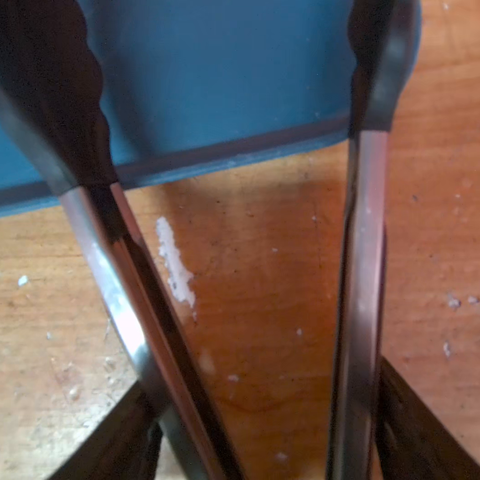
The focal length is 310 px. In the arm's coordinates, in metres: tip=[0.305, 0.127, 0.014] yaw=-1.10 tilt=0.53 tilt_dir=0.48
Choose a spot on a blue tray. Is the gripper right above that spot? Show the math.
Blue tray: pixel (218, 15)
Spot straight below the gripper: (273, 368)
Offset right in the image: about -0.019 m
Offset up in the image: about 0.106 m
Image right, in the arm's axes = (cos(yaw), sin(yaw)) = (cos(-1.10), sin(-1.10)) = (0.454, -0.891)
Image up, in the arm's axes = (-sin(yaw), cos(yaw)) = (0.891, 0.454)
Move = offset right * image right + offset up * image up = -0.019 * (0.454, -0.891) + 0.106 * (0.891, 0.454) = (0.086, 0.065) m
New position = tip + move = (0.305, 0.127) + (0.086, 0.065) = (0.391, 0.192) m
Length of the move = sqrt(0.086^2 + 0.065^2) = 0.108 m
Lined up (within 0.02 m)? 0.108 >= 0.02, so no
